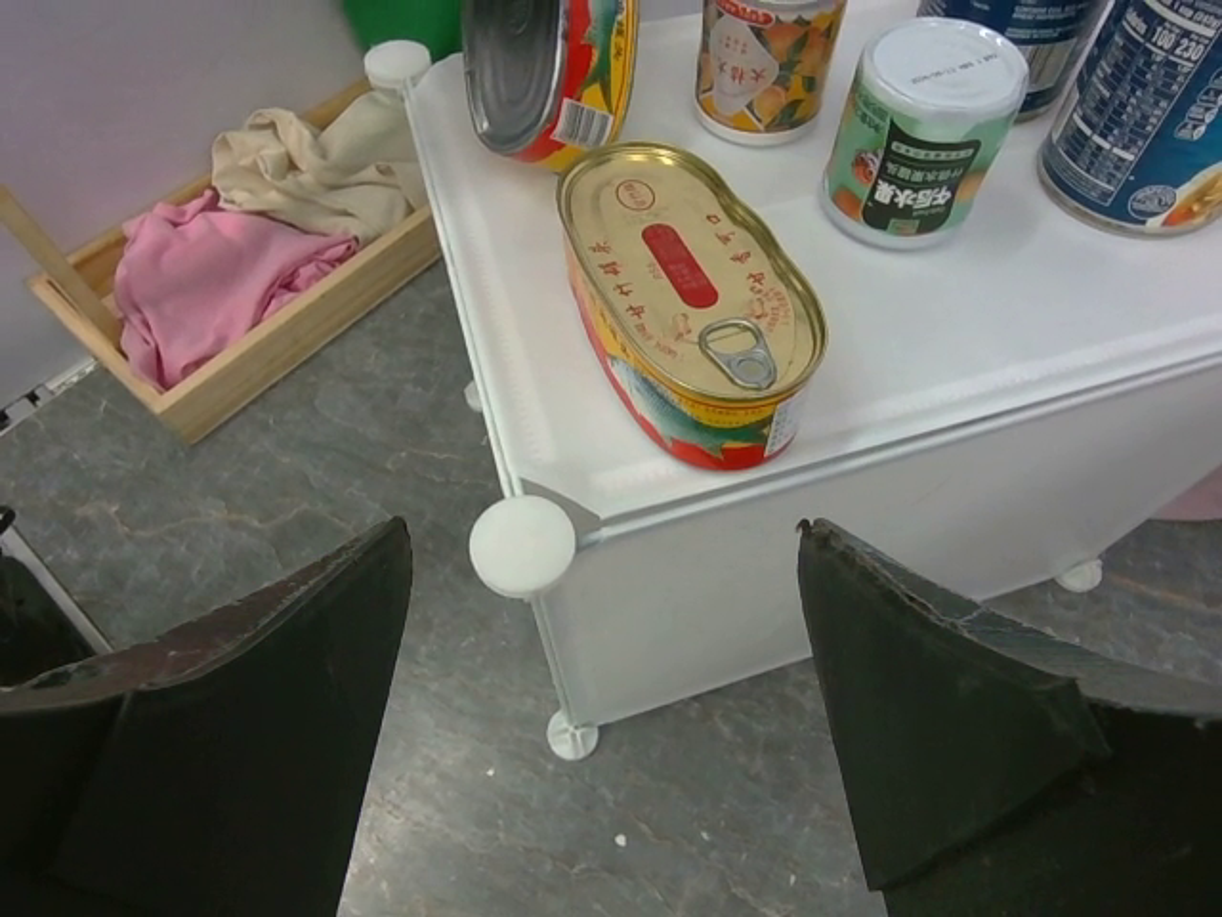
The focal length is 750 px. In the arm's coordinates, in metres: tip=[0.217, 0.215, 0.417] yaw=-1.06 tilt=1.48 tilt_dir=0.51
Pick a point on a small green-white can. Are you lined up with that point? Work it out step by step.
Small green-white can: pixel (940, 85)
Going straight down, the gripper lands at: (625, 829)
Error right in the image ≈ 0.130 m
Error up in the image ≈ 0.209 m
Image right, in the arm's axes = (cos(yaw), sin(yaw)) = (cos(-1.06), sin(-1.06)) = (0.489, -0.872)
Image up, in the arm's axes = (-sin(yaw), cos(yaw)) = (0.872, 0.489)
Move = error right × image right + error up × image up = 0.130 × (0.489, -0.872) + 0.209 × (0.872, 0.489) = (0.246, -0.011) m
New position = tip + move = (0.217, 0.215) + (0.246, -0.011) = (0.463, 0.204) m
Length of the move = √(0.246² + (-0.011)²) = 0.246 m
Lined up (within 0.02 m)? 0.246 ≥ 0.02, so no
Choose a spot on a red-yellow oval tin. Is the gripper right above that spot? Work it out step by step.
Red-yellow oval tin: pixel (548, 62)
Going straight down, the gripper lands at: (625, 829)
Error right in the image ≈ -0.024 m
Error up in the image ≈ 0.238 m
Image right, in the arm's axes = (cos(yaw), sin(yaw)) = (cos(-1.06), sin(-1.06)) = (0.489, -0.872)
Image up, in the arm's axes = (-sin(yaw), cos(yaw)) = (0.872, 0.489)
Move = error right × image right + error up × image up = -0.024 × (0.489, -0.872) + 0.238 × (0.872, 0.489) = (0.196, 0.137) m
New position = tip + move = (0.217, 0.215) + (0.196, 0.137) = (0.413, 0.352) m
Length of the move = √(0.196² + 0.137²) = 0.239 m
Lined up (within 0.02 m)? 0.239 ≥ 0.02, so no
